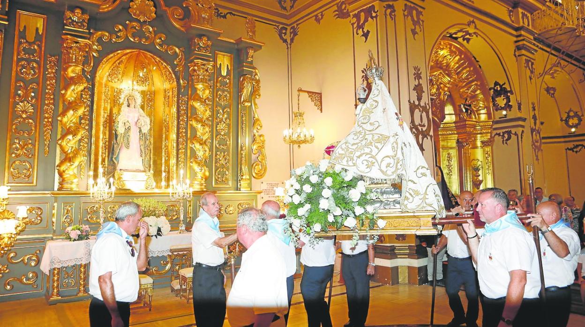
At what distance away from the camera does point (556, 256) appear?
3.36 meters

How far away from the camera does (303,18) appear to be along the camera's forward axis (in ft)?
31.2

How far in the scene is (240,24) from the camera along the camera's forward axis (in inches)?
362

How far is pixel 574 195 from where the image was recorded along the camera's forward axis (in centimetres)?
1307

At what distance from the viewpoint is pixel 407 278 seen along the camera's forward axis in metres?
7.11

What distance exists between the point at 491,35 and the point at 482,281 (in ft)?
28.3

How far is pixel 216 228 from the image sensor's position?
4020 millimetres

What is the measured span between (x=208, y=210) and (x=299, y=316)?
2.12 meters

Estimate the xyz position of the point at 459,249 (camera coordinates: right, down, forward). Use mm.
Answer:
(2007, 1039, 4680)

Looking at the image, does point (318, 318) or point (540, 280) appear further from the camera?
point (318, 318)

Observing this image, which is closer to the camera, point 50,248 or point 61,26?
point 50,248

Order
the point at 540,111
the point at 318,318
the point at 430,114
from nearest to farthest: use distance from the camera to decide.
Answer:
the point at 318,318 < the point at 430,114 < the point at 540,111

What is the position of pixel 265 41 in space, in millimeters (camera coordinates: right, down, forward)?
(-654, -2951, 9453)

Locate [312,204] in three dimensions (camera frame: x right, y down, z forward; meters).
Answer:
(0.15, 0.30, 2.80)

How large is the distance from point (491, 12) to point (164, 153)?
8471 mm

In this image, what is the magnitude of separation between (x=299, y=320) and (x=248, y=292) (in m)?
2.84

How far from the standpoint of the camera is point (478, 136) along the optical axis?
1066cm

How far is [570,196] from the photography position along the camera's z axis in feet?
42.5

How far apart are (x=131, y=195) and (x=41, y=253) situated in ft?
5.37

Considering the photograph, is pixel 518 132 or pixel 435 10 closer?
pixel 435 10

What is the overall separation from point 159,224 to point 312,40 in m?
5.53

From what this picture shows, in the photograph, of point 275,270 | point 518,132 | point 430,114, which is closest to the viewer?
point 275,270

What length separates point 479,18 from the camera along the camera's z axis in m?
9.33
